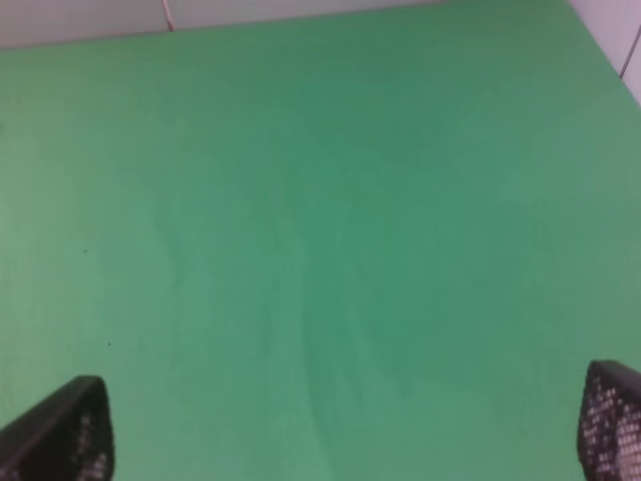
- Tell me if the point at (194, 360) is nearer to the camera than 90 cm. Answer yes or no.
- yes
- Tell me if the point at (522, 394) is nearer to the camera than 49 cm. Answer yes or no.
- yes
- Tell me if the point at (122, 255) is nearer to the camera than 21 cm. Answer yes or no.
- no
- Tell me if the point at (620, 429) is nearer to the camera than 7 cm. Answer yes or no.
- no
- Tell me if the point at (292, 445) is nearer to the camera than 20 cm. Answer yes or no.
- no
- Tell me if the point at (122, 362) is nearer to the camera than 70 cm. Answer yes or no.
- yes
